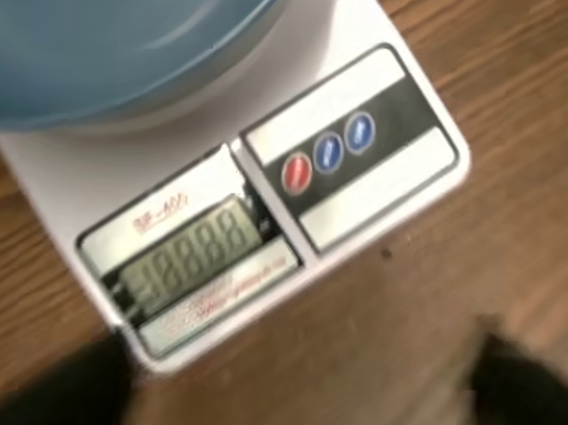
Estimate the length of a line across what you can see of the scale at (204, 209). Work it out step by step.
Physical span ≈ 15.2 cm
Edges: (68, 263), (410, 54)
Apparent span = √((410 − 68)² + (263 − 54)²) = 401 px
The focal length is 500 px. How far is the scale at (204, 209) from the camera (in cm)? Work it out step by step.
Distance = focal length × physical span ÷ apparent span = 500 × 15.2 ÷ 401 = 19.0 cm
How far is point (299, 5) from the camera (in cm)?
19.0
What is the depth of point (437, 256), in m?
0.205
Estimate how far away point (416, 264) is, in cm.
20.4
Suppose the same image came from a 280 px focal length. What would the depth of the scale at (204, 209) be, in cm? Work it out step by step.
Distance = focal length × physical span ÷ apparent span = 280 × 15.2 ÷ 401 = 10.6 cm
